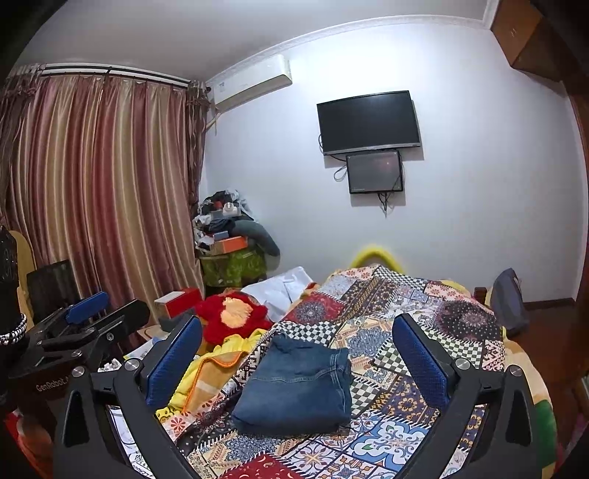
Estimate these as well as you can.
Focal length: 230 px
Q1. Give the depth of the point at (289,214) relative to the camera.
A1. 195 cm.

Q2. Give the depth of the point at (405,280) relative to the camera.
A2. 91 cm.

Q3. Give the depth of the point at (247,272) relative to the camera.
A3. 188 cm.

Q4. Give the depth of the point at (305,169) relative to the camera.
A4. 179 cm.

